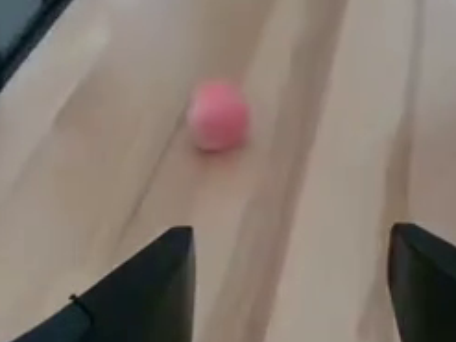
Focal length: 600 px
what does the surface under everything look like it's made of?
wood, or something wood-grained
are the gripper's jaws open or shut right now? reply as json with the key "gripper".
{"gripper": "open"}
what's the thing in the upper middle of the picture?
a small, blurry pink round object
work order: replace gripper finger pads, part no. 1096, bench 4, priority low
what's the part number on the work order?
the part number is 1096.
What gripper opening do I need for the pink fruit at column 216, row 115?
3.1 cm
